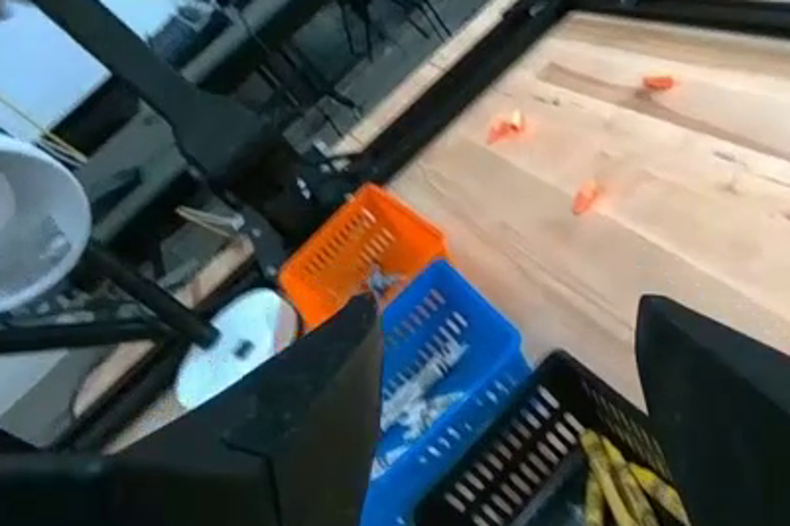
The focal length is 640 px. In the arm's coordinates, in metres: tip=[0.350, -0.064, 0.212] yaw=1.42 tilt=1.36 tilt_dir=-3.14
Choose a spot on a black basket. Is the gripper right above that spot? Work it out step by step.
Black basket: at (507, 495)
Where the gripper would land: below the picture
Error right in the picture: about -0.118 m
Error up in the picture: about 0.102 m
Picture right, in the arm's axes = (cos(yaw), sin(yaw)) = (cos(1.42), sin(1.42)) = (0.150, 0.989)
Picture up, in the arm's axes = (-sin(yaw), cos(yaw)) = (-0.989, 0.150)
Move = error right * picture right + error up * picture up = -0.118 * (0.150, 0.989) + 0.102 * (-0.989, 0.150) = (-0.119, -0.101) m
Goal = tip + move = (0.350, -0.064) + (-0.119, -0.101) = (0.231, -0.165) m
Length of the move = sqrt((-0.119)^2 + (-0.101)^2) = 0.156 m
Lined up (within 0.02 m)? 0.156 >= 0.02, so no
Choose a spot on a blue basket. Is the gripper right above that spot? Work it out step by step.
Blue basket: at (440, 308)
Where the gripper would land: below the picture
Error right in the picture: about -0.148 m
Error up in the picture: about 0.237 m
Picture right, in the arm's axes = (cos(yaw), sin(yaw)) = (cos(1.42), sin(1.42)) = (0.150, 0.989)
Picture up, in the arm's axes = (-sin(yaw), cos(yaw)) = (-0.989, 0.150)
Move = error right * picture right + error up * picture up = -0.148 * (0.150, 0.989) + 0.237 * (-0.989, 0.150) = (-0.257, -0.111) m
Goal = tip + move = (0.350, -0.064) + (-0.257, -0.111) = (0.093, -0.175) m
Length of the move = sqrt((-0.257)^2 + (-0.111)^2) = 0.280 m
Lined up (within 0.02 m)? 0.280 >= 0.02, so no
